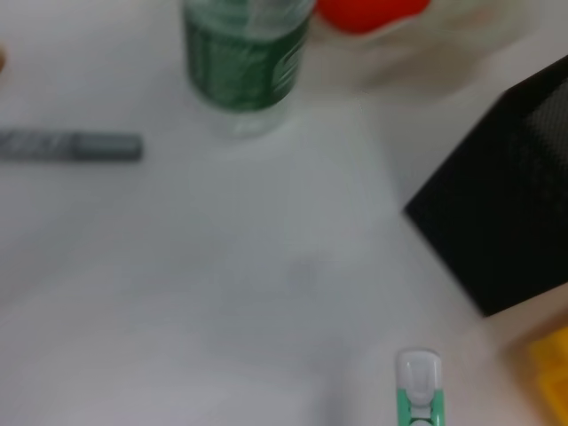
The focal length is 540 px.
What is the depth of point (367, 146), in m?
0.309
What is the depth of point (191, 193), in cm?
28.5
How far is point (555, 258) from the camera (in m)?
0.216
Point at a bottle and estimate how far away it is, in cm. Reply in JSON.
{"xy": [243, 43], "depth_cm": 22.5}
